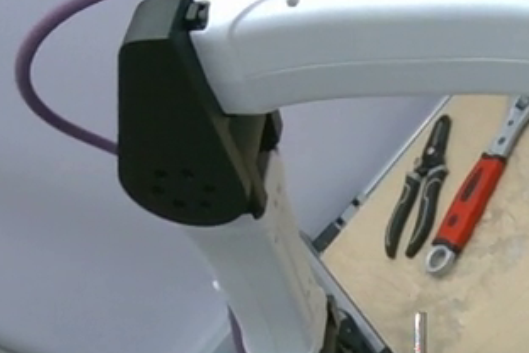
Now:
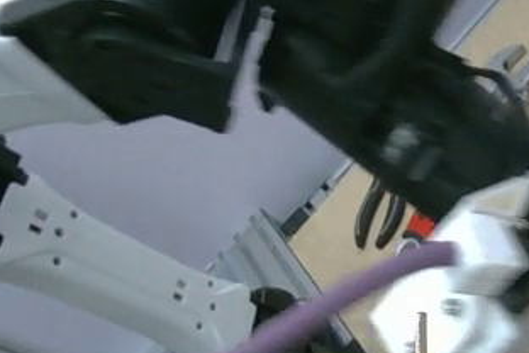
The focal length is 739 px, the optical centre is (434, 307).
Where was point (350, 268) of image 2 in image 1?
[381, 279]
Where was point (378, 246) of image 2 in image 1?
[409, 255]
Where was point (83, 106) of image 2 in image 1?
moved
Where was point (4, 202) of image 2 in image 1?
moved
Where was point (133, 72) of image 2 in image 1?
moved
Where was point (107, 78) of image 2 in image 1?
moved
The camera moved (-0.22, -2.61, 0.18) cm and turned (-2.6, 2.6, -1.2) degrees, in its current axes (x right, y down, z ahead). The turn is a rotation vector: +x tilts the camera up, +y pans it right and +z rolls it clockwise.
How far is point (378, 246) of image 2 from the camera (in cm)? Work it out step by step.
In image 1: (409, 255)
Lens distortion: small
Without the rotation = (409, 255) rotated by (2.6, -2.6, 1.2) degrees = (377, 220)
Shift in y = 220 − 246 = -26 px
Pixels from centre = 220 − 307 = -87 px
Depth = (focal length × move down − pixels from centre × move ahead) / shift = (739 × (-2.61) − (-87) × 0.18) / (-26) = (-1928.79 − (-15.66)) / (-26) = -1913.13 / (-26) = 73.6 cm
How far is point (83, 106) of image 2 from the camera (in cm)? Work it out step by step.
In image 1: it moved, so can't triangulate
Estimated depth ≈ 28.7 cm
